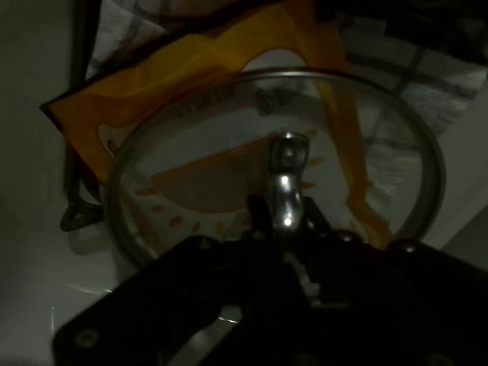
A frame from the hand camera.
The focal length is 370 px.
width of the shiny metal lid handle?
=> 1.5 centimeters
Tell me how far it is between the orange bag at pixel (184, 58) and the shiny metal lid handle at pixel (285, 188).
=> 6.9 centimeters
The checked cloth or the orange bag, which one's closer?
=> the orange bag
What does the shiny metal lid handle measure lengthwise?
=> 4.7 centimeters
